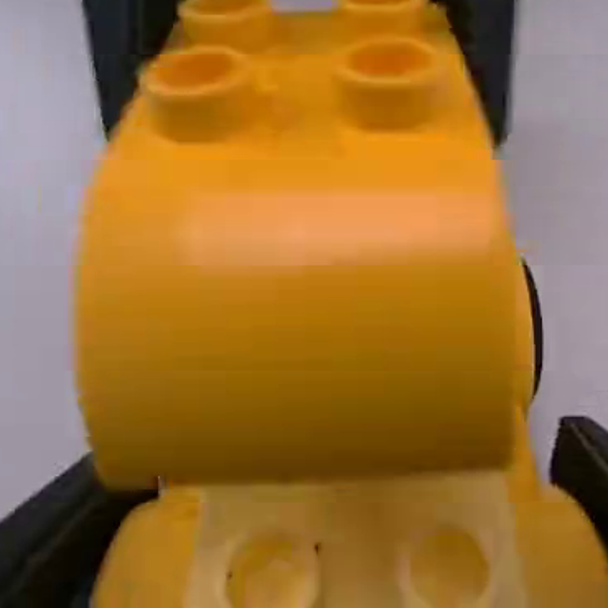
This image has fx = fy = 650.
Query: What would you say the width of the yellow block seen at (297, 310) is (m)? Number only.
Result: 0.032
